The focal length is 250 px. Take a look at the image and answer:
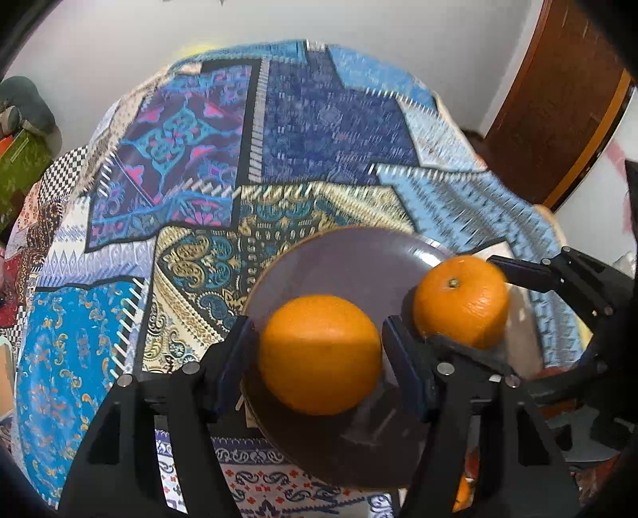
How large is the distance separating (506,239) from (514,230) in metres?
0.019

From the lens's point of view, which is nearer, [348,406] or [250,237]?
[348,406]

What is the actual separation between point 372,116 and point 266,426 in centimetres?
35.3

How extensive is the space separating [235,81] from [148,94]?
0.160 meters

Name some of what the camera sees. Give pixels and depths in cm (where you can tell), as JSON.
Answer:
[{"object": "wooden door", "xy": [558, 119]}, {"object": "dark purple plate", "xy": [351, 262], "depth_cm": 18.3}, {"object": "blue patchwork cloth", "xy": [319, 132], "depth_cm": 26.9}]

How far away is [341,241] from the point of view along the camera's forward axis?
19.1 cm

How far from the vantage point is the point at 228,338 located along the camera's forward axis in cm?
9.2

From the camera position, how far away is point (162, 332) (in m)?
0.140

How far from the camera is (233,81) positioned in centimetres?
26.5

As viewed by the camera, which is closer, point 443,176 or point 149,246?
point 149,246

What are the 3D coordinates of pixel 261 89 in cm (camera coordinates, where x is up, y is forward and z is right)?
(22.6, 26.8, -7.8)

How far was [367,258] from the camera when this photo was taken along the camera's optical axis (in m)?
0.187

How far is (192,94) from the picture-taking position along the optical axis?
0.835 feet

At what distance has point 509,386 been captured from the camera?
0.056m

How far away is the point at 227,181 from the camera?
223 millimetres

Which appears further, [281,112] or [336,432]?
[281,112]

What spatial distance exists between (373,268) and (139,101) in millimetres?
437

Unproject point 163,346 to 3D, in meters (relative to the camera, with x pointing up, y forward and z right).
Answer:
(-0.061, 0.134, -0.107)
